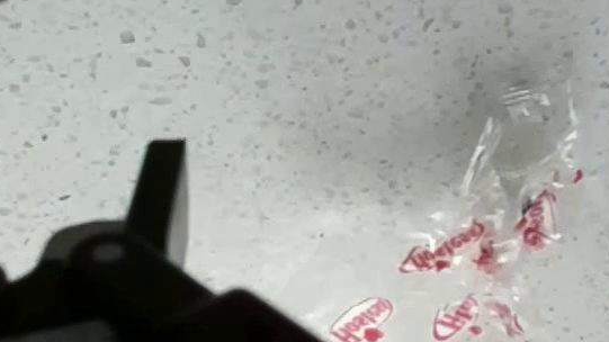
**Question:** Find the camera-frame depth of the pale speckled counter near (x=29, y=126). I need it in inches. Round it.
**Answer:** 11 in

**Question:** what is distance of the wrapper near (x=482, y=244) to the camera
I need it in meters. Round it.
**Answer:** 0.34 m

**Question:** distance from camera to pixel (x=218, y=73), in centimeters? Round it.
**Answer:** 28 cm

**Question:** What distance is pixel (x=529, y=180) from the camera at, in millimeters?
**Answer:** 328 mm

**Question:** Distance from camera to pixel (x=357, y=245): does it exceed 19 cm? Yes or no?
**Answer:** yes

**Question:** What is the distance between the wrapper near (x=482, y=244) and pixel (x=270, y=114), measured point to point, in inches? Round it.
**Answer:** 4 in

